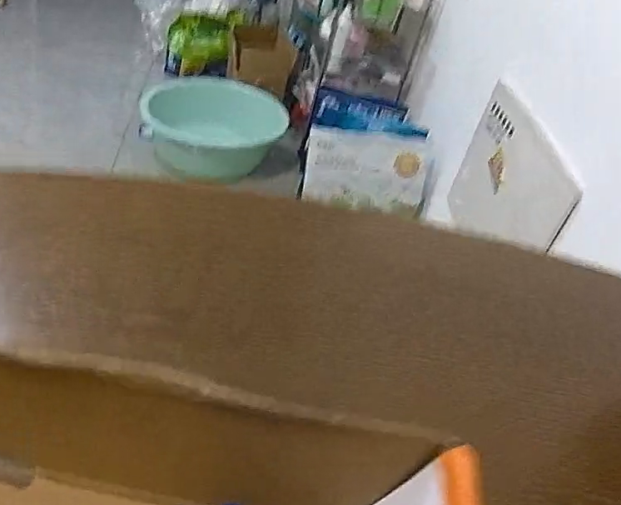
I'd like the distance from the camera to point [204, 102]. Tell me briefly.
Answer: About 6.0 feet from the camera.
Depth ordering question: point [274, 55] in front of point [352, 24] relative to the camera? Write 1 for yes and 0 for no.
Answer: 0
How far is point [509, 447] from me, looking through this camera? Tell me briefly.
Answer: Roughly 0.9 feet from the viewpoint.
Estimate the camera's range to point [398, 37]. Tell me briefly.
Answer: Depth: 5.7 feet.
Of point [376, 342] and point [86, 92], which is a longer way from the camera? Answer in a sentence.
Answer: Point [86, 92] sits farther back.
